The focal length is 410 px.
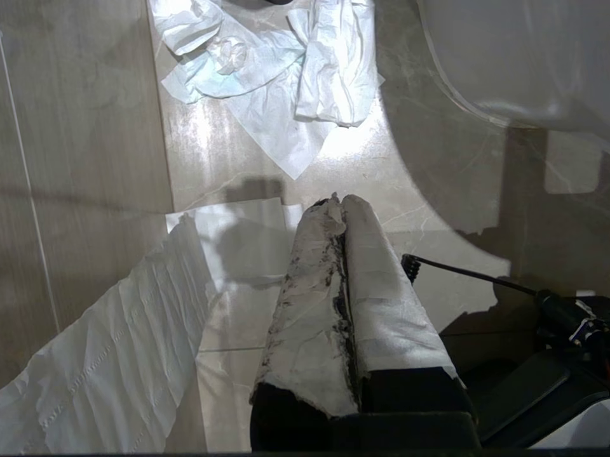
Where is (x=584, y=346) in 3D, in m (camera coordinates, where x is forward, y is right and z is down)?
(0.413, 0.282, 0.120)

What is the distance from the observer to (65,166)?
33.2cm

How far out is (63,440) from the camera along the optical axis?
0.149m

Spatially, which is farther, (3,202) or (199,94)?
(199,94)

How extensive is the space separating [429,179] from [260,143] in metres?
0.226

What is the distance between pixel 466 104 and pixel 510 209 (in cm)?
14.7

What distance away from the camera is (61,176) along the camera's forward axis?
326mm

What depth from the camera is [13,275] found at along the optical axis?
26.7 cm

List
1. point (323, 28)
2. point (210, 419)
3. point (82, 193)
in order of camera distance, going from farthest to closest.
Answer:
point (210, 419) → point (323, 28) → point (82, 193)

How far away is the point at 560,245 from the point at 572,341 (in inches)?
6.69

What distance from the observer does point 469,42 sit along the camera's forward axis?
44.6 cm

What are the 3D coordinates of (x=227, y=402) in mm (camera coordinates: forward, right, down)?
(624, -118, 267)

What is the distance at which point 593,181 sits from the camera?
526 mm

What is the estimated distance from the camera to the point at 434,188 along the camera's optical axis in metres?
0.534

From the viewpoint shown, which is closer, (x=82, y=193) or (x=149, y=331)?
(x=149, y=331)

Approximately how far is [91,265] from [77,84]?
159 mm

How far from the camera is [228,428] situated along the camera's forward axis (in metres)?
0.631

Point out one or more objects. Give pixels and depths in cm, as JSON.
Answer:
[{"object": "flat paper sheet", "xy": [101, 367], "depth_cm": 18.7}, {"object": "glossy grey tiled floor", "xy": [246, 158], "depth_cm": 55.1}]
